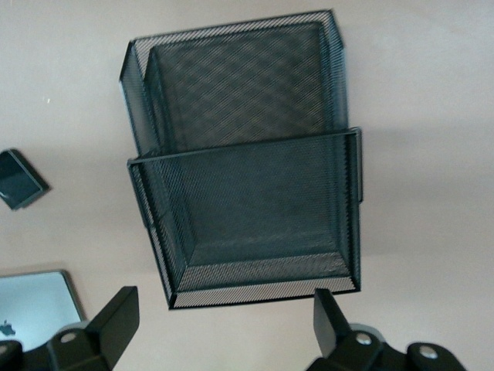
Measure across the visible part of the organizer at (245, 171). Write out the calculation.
Actual size ≈ 25.8 cm
Edge pixels: (131, 179), (361, 147)
Size in pixels = √((361 - 131)² + (179 - 147)²) = 232 px
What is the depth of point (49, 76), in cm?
44.5
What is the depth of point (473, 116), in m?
0.444
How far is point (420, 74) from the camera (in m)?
0.429
